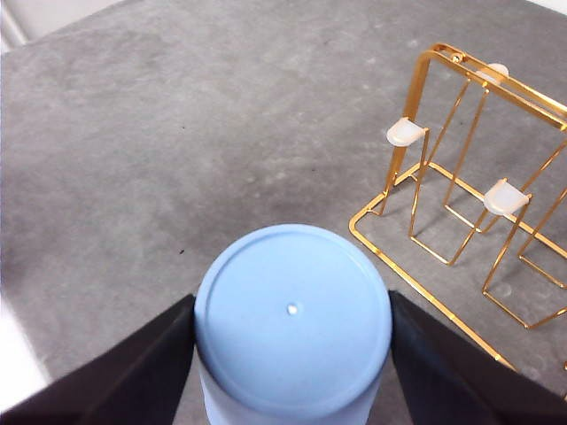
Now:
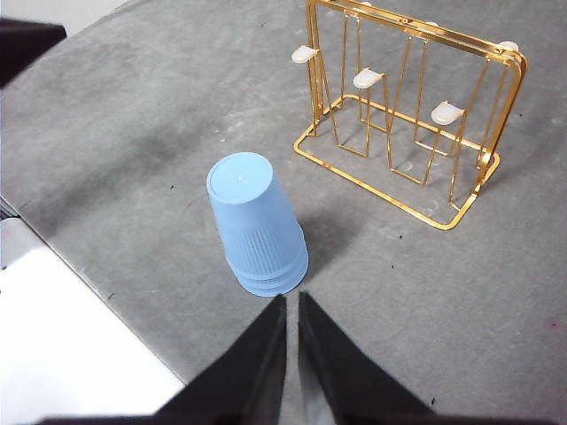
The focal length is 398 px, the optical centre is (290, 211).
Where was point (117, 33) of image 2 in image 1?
[148, 19]
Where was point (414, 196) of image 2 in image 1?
[513, 342]
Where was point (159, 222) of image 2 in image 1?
[156, 304]
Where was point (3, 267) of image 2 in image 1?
out of view
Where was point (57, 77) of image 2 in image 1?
[66, 64]
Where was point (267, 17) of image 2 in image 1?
[332, 33]
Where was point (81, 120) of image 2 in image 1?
[83, 129]
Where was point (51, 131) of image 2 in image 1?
[45, 137]
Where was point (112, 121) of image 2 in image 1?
[121, 139]
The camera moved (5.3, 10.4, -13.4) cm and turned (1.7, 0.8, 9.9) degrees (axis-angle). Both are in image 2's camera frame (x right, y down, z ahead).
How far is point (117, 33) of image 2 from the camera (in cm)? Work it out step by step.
In image 1: (148, 19)
Lens distortion: small
Without the rotation = (148, 19) rotated by (-1.7, -0.8, -9.9) degrees = (114, 60)
Disparity in y = 60 − 33 = 27 px
Pixels from centre = 60 − 211 = -151 px
Depth = (focal length × move down − pixels from centre × move ahead) ÷ disparity = (398 × 10.4 − (-151) × (-13.4)) ÷ 27 = (4139.2 − 2023.4) ÷ 27 = 2115.8 ÷ 27 = 78.4 cm
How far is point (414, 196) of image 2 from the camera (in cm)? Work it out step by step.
In image 1: (513, 342)
Lens distortion: small
Without the rotation = (513, 342) rotated by (-1.7, -0.8, -9.9) degrees = (528, 314)
Disparity in y = 314 − 196 = 118 px
Pixels from centre = 314 − 211 = 103 px
Depth = (focal length × move down − pixels from centre × move ahead) ÷ disparity = (398 × 10.4 − 103 × (-13.4)) ÷ 118 = (4139.2 − (-1380.2)) ÷ 118 = 5519.4 ÷ 118 = 46.8 cm
